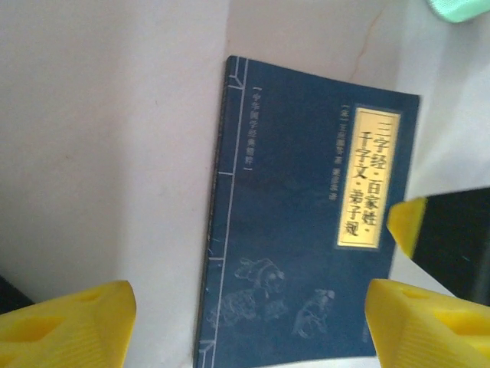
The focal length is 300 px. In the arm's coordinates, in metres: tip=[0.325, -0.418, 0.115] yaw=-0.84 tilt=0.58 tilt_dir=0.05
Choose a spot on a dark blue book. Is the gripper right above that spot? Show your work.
Dark blue book: pixel (314, 156)
Where the gripper would land: (194, 239)
Error right in the image ≈ 0.073 m
Error up in the image ≈ 0.049 m
Image right, in the arm's axes = (cos(yaw), sin(yaw)) = (cos(-0.84), sin(-0.84)) = (0.667, -0.745)
Image up, in the arm's axes = (-sin(yaw), cos(yaw)) = (0.745, 0.667)
Move = error right · image right + error up · image up = 0.073 · (0.667, -0.745) + 0.049 · (0.745, 0.667) = (0.085, -0.022) m
Goal = tip + move = (0.325, -0.418) + (0.085, -0.022) = (0.410, -0.440) m
Distance to move = √(0.085² + (-0.022)²) = 0.088 m
Lined up (within 0.02 m)? 0.088 ≥ 0.02, so no
